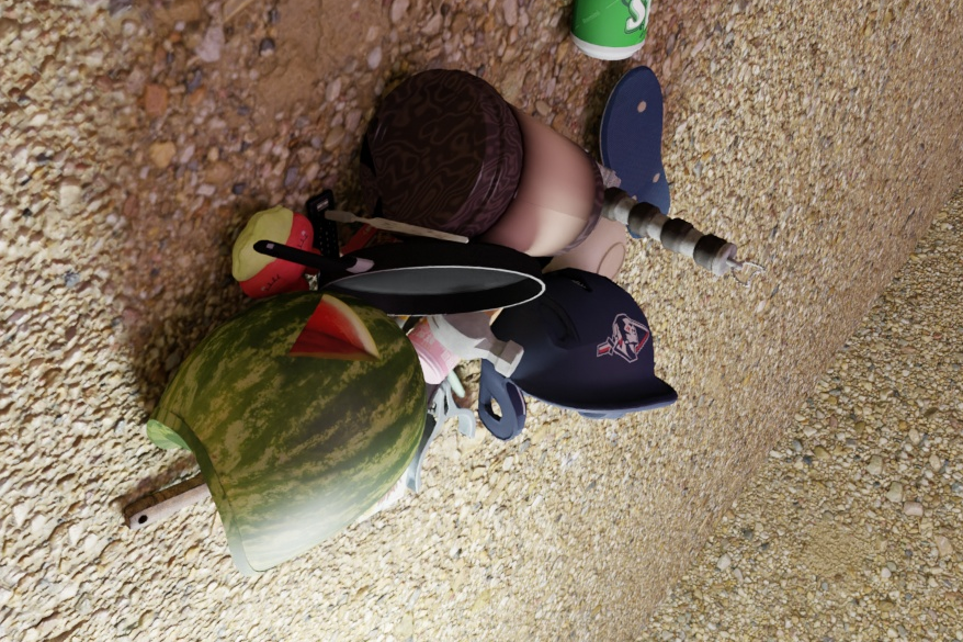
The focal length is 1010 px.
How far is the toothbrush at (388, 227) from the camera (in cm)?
93.4
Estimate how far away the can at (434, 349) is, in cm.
119.3
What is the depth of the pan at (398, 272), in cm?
95.0
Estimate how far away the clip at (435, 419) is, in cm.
135.7
